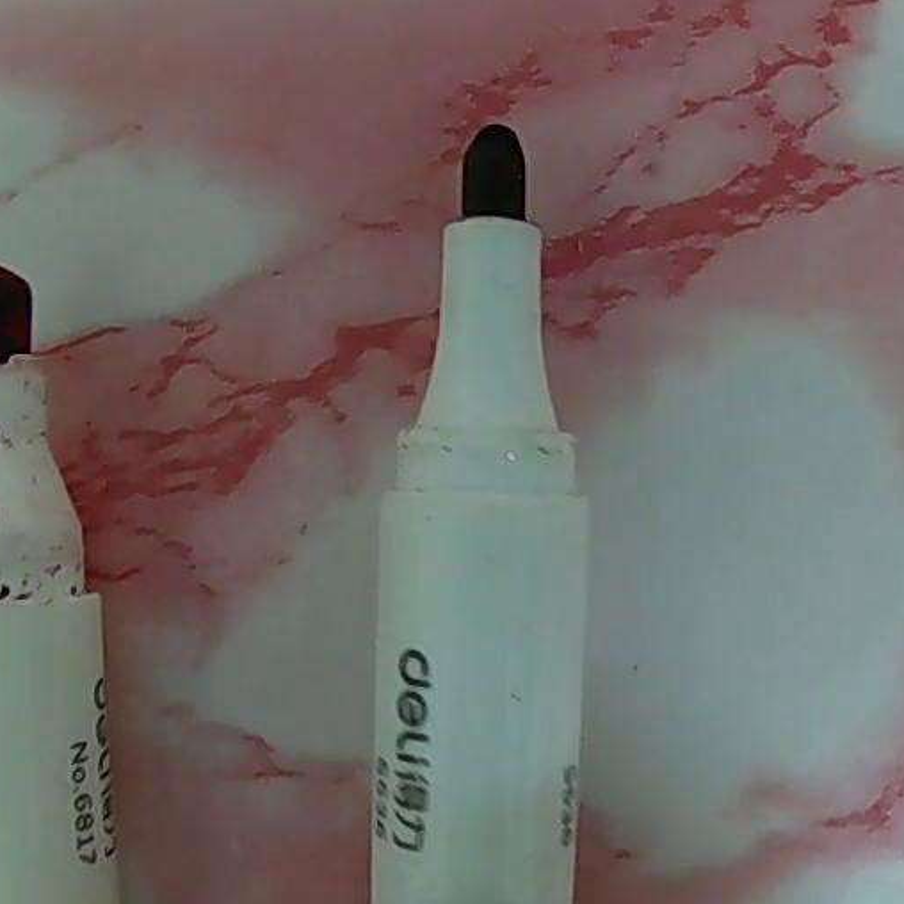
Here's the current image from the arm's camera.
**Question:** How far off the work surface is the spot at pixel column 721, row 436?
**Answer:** 0.0 inches

